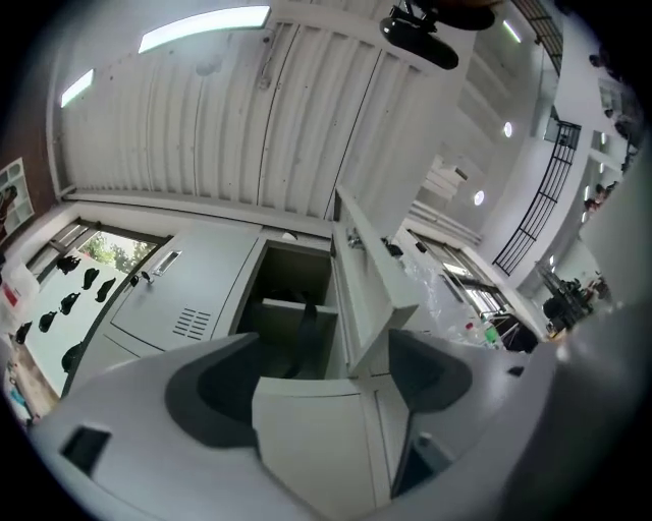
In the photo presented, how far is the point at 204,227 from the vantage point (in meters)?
0.471

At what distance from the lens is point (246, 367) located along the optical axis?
0.063m

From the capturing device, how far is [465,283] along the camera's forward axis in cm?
260.9

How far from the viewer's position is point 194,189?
1247 mm

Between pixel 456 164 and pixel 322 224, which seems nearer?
pixel 322 224

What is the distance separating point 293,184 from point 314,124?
57.2cm

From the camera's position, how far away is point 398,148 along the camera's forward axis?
3.840ft

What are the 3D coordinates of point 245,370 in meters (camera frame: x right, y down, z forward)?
(-0.041, 0.056, 0.062)

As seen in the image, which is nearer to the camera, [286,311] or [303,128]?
[286,311]

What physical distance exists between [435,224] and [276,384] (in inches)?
206.53

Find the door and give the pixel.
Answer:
(372,291)

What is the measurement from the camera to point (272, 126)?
1.019 metres

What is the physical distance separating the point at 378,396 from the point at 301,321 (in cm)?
26.0

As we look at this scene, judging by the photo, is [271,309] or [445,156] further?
[445,156]

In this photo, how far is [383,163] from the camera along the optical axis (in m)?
1.291

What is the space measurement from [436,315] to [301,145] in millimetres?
1547

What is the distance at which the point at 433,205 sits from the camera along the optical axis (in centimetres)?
377.6

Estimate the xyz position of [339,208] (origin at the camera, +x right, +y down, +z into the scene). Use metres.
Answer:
(0.039, -0.153, 0.436)
